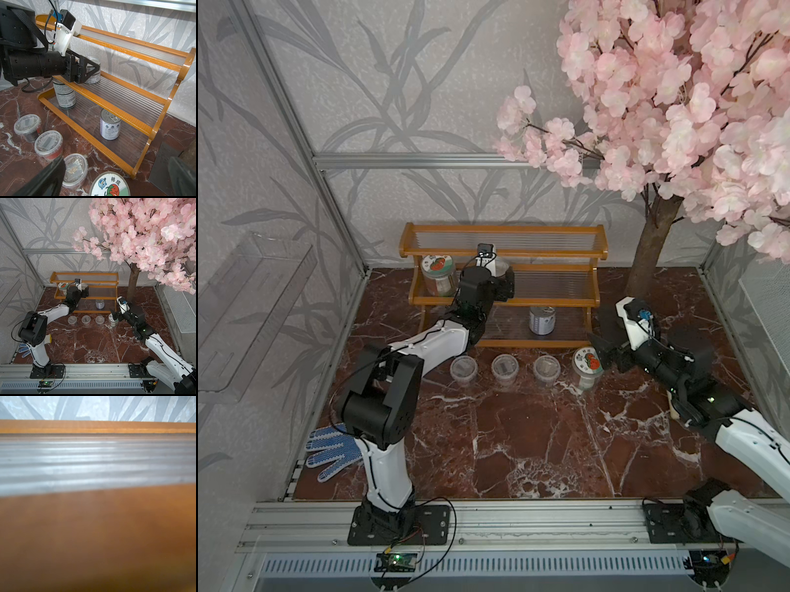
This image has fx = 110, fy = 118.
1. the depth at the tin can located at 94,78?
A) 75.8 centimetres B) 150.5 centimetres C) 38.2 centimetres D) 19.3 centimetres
C) 38.2 centimetres
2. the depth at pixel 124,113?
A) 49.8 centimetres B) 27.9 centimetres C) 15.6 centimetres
B) 27.9 centimetres
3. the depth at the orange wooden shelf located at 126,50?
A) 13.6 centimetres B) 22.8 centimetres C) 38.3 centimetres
B) 22.8 centimetres
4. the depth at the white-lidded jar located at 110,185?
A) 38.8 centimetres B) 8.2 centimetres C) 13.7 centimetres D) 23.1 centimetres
D) 23.1 centimetres
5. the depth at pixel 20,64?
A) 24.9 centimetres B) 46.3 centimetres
A) 24.9 centimetres
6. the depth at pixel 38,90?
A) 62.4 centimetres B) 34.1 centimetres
A) 62.4 centimetres
